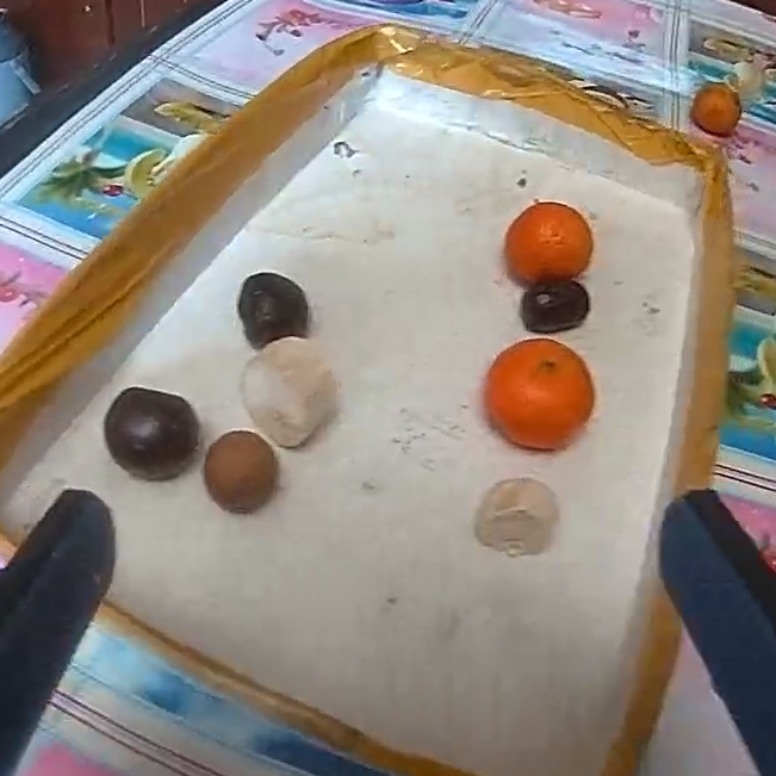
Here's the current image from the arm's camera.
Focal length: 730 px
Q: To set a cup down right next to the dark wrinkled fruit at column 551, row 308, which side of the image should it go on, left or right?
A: right
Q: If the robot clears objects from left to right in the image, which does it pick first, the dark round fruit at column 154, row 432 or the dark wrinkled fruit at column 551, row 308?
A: the dark round fruit
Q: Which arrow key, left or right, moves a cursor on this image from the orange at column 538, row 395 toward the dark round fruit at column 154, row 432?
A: left
